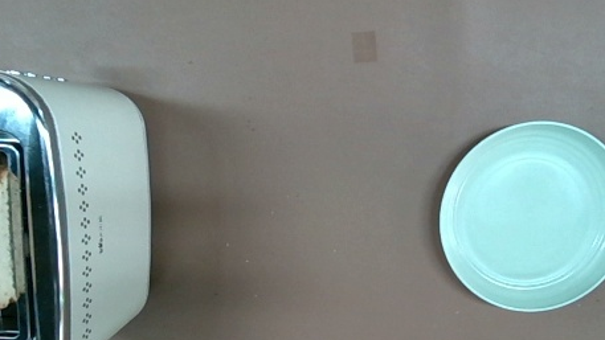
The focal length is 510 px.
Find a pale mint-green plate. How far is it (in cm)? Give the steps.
Position in the image: (538, 203)
Edges: (536, 122), (536, 310)
Span in the image = 310 - 122 = 188 px
Physical span: about 19.8 cm
Distance from the camera = focal length * physical span / span in the image = 510 * 19.8 / 188 = 53.7 cm
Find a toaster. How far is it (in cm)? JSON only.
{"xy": [73, 143], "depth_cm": 38.2}
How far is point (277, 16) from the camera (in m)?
0.513
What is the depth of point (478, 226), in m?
0.541
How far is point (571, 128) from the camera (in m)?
0.512
